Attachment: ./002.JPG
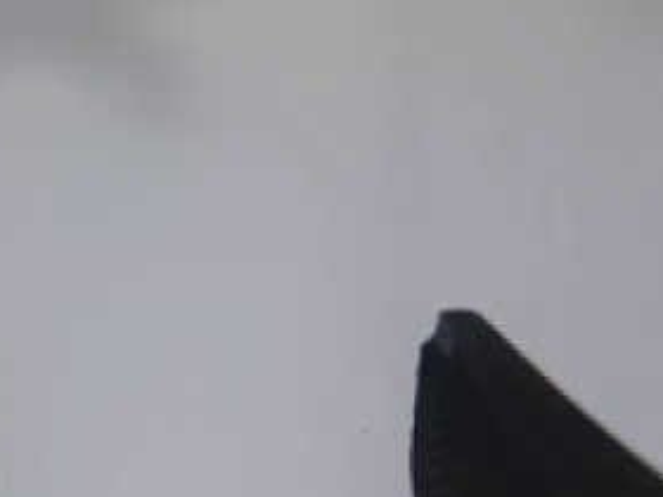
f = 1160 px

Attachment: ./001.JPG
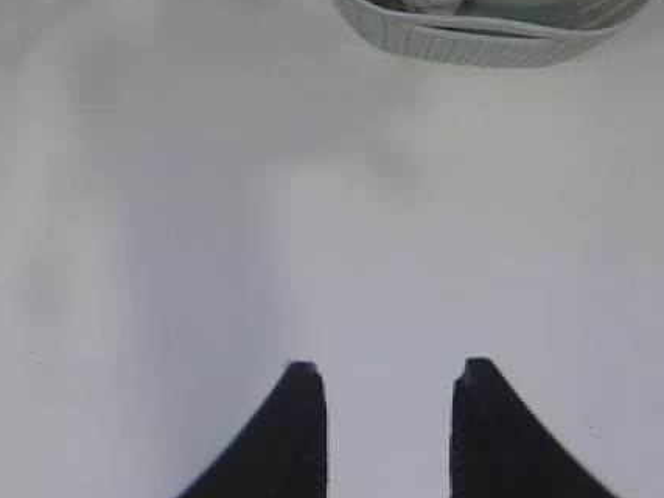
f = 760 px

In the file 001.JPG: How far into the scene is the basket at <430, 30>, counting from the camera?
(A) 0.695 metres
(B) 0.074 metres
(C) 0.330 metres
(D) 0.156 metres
C
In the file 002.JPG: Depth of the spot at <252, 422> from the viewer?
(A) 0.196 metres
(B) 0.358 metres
B
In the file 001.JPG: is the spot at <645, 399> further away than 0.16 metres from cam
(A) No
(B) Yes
B
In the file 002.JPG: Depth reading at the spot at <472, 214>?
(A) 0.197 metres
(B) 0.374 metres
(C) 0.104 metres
B
